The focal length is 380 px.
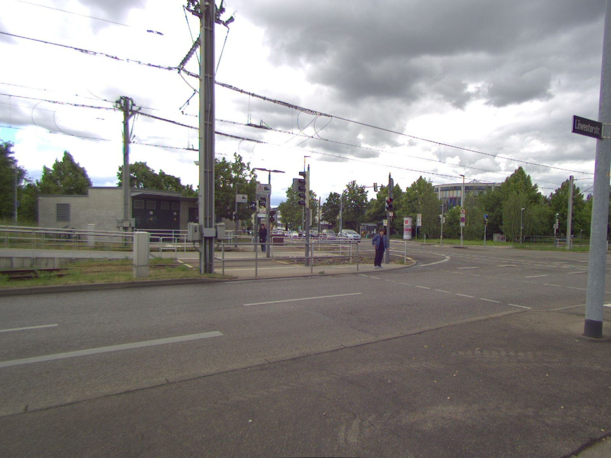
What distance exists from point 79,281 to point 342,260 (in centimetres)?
1034

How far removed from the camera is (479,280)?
10.9 meters

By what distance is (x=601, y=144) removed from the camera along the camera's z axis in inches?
185

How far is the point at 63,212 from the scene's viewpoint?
2937 centimetres

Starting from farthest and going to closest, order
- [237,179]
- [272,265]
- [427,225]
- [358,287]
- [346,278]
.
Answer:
[427,225] > [237,179] > [272,265] > [346,278] > [358,287]

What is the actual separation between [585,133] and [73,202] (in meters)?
32.0

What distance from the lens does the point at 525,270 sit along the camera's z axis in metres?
14.1

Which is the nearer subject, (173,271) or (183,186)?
(173,271)

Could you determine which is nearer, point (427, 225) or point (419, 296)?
point (419, 296)

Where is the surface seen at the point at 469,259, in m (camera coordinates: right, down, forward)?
(8.26, 1.50, 18.49)

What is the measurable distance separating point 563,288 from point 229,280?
8.89m

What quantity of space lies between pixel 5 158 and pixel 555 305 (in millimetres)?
32252

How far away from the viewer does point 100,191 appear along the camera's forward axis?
28.1 metres

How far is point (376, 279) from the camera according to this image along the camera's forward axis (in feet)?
35.4

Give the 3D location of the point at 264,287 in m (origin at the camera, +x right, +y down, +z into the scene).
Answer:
(-0.97, 1.37, 9.15)

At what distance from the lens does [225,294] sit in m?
8.25

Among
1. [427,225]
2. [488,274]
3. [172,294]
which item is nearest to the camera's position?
[172,294]

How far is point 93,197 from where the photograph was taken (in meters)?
28.3

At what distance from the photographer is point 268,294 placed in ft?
27.6

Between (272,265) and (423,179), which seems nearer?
(272,265)

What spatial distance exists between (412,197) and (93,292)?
70649 mm

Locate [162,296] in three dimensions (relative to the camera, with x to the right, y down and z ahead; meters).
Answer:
(-2.94, 1.34, 7.91)

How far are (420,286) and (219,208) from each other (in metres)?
24.8
